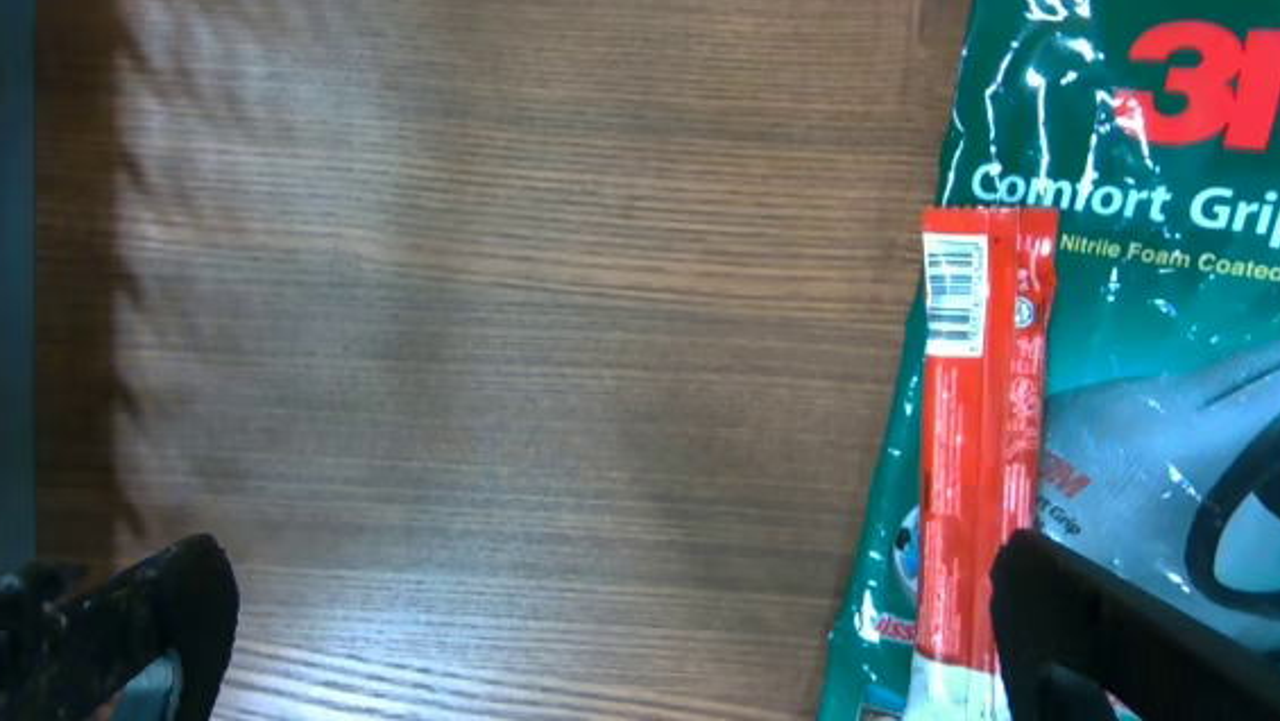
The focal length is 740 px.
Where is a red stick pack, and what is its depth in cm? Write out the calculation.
Pixel: (986, 243)
Endpoints: (922, 462), (1037, 467)
Apparent size = sqrt((1037 - 922)**2 + (467 - 462)**2) = 115 px
Actual size ~ 2.8 cm
Distance = focal length * actual size / apparent size = 740 * 2.8 / 115 = 18.0 cm
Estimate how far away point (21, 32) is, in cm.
22.5
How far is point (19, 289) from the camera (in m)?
0.229
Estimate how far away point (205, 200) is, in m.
0.229
